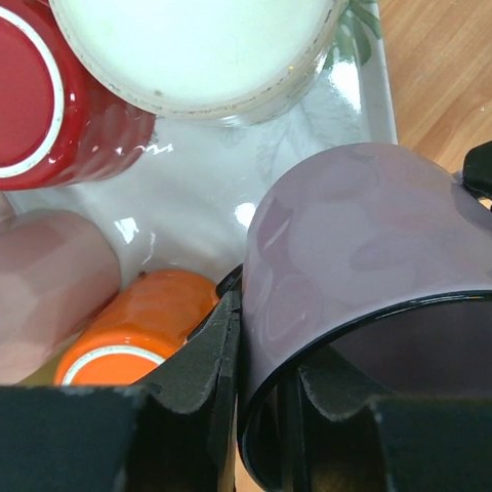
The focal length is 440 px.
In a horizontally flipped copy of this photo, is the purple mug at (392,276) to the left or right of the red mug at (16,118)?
Left.

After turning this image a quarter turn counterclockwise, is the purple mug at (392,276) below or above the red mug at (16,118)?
Above.

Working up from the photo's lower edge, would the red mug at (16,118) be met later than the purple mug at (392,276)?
Yes.

